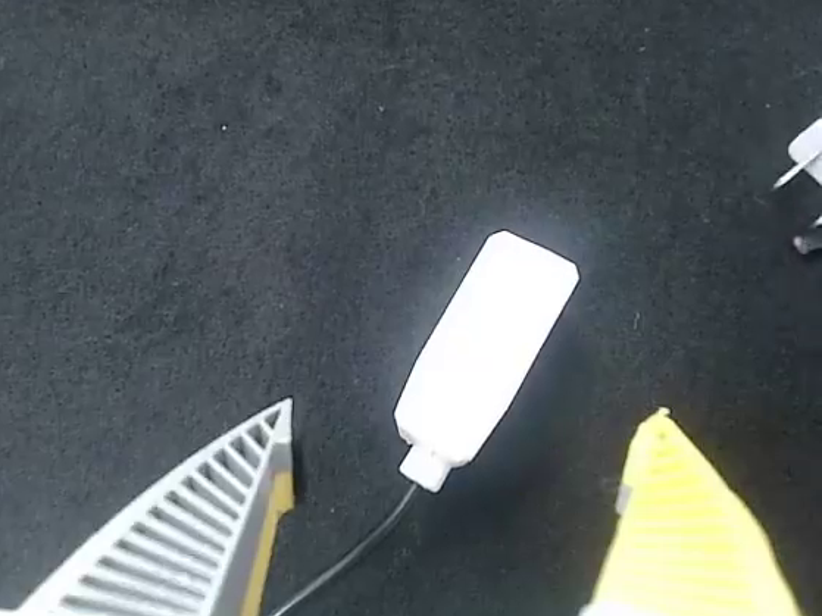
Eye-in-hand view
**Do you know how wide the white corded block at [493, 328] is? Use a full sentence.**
The breadth of the white corded block at [493, 328] is about 0.021 m.

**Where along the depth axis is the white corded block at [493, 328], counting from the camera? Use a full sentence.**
The camera is separated from the white corded block at [493, 328] by 0.135 m.

